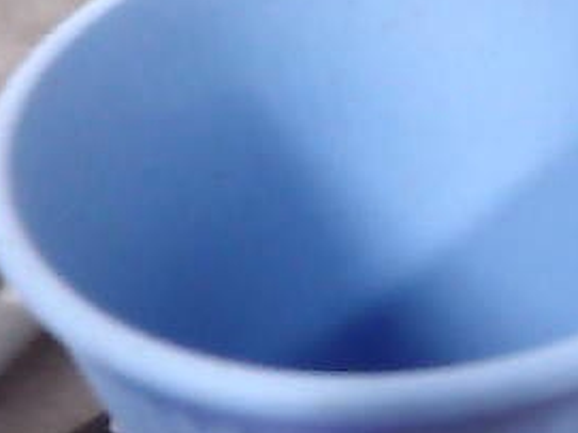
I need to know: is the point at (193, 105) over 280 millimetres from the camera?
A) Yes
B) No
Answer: B
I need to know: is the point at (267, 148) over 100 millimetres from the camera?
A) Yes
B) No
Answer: A
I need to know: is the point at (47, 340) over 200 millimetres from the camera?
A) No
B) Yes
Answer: B
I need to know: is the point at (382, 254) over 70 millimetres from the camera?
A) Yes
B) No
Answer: A
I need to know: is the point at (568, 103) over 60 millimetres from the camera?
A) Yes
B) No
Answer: A
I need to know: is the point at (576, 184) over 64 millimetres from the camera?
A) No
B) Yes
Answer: B
